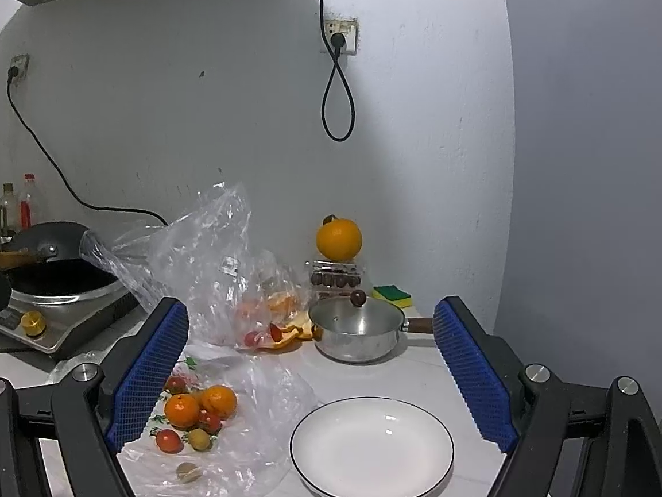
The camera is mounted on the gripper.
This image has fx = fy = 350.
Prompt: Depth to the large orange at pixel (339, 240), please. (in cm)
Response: Approx. 70.9 centimetres

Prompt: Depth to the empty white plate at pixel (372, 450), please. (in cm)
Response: Approx. 32.7 centimetres

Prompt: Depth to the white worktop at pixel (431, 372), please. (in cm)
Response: Approx. 49.7 centimetres

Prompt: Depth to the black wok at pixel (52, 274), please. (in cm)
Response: Approx. 53.0 centimetres

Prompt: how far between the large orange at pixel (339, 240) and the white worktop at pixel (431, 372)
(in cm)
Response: Approx. 31.9 centimetres

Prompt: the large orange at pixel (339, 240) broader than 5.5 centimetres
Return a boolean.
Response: True

